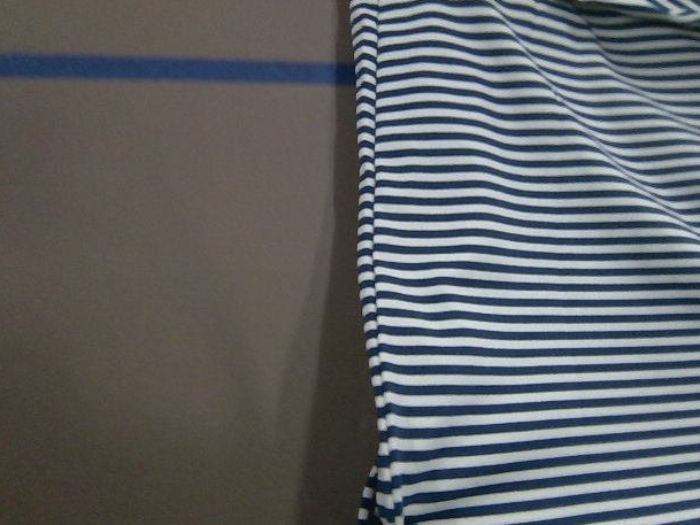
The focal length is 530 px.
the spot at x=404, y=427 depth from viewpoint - 7.5 in.
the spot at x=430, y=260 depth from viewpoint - 8.6 in.
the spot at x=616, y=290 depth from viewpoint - 9.1 in.
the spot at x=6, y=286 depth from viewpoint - 7.8 in.
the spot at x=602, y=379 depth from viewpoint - 8.5 in.
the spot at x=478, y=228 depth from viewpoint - 8.9 in.
